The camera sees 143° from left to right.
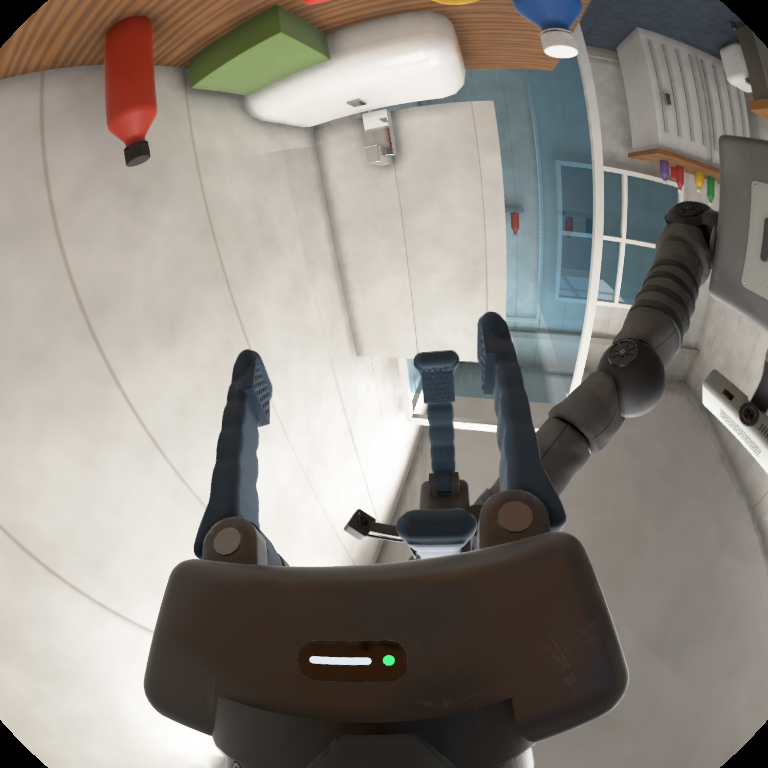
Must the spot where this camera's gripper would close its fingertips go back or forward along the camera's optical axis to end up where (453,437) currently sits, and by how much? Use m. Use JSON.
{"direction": "forward", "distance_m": 0.082}

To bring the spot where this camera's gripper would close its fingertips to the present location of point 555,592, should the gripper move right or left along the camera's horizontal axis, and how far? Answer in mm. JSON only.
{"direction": "right", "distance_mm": 40}

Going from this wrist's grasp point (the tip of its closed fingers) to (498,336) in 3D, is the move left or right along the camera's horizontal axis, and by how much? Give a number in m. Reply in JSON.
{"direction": "right", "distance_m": 0.066}

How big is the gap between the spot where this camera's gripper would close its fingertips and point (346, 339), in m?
0.739

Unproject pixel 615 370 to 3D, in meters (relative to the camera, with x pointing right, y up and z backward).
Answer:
(0.268, 0.016, -0.286)

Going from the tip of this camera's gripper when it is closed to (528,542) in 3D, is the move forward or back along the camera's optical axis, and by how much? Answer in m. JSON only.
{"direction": "back", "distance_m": 0.123}

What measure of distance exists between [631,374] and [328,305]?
0.697 metres

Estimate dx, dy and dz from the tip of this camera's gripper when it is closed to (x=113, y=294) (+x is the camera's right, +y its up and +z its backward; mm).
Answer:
(-329, 93, -92)

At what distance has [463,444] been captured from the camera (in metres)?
1.849

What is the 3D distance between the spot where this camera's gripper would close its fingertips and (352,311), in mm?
740

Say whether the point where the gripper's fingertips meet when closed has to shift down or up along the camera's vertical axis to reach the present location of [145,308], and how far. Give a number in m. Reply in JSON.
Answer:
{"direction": "up", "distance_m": 0.083}

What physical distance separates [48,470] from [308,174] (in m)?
0.771

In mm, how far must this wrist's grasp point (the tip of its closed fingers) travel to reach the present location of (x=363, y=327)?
747

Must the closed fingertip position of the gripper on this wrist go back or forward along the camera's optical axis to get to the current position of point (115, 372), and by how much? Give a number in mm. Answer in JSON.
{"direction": "forward", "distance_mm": 108}

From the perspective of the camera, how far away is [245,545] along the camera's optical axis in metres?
0.068

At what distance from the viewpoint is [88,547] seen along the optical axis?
221 millimetres

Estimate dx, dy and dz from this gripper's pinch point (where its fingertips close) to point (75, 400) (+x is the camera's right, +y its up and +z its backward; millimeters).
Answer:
(-352, -38, -54)

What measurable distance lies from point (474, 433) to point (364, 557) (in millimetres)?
1088

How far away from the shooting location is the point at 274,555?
0.259 ft

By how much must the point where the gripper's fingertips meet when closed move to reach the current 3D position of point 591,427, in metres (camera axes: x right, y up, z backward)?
(0.240, -0.067, -0.112)
